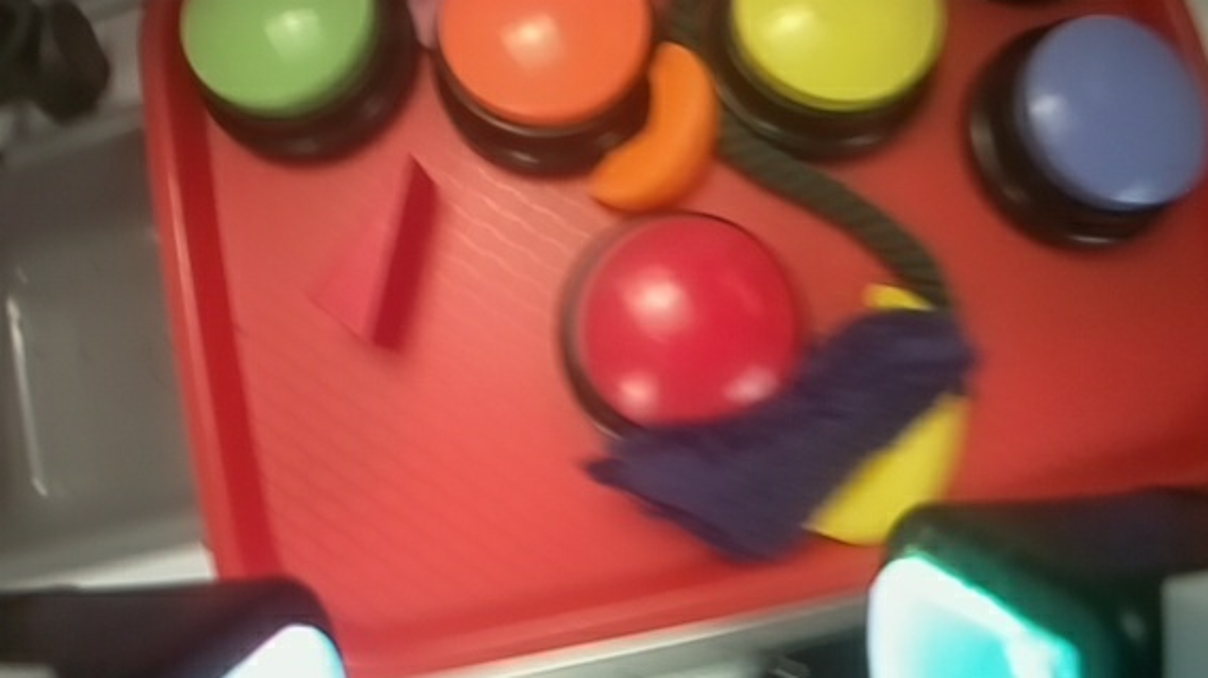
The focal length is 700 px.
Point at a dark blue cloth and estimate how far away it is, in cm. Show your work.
Pixel: (741, 481)
Edges: (659, 516), (971, 360)
Size in the image = √((971 − 659)² + (516 − 360)²) = 349 px
Actual size ≈ 11.1 cm
Depth = focal length × actual size ÷ size in the image = 700 × 11.1 ÷ 349 = 22.3 cm
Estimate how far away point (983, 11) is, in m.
0.266
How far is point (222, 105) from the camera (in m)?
0.247
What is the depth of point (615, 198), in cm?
25.2
